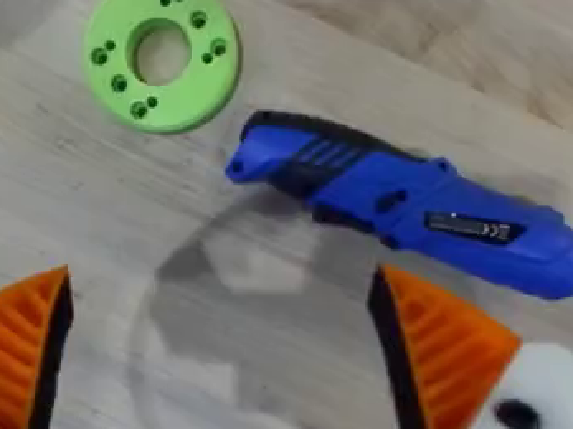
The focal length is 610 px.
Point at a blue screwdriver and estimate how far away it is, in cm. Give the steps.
Position in the image: (395, 195)
Edges: (419, 252), (449, 164)
Apparent span = √((449 - 419)² + (252 - 164)²) = 93 px
True span ≈ 4.9 cm
Distance = focal length · true span / apparent span = 610 · 4.9 / 93 = 32.1 cm
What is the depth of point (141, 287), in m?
0.375
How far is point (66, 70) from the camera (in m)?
0.368
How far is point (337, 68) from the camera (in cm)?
35.3
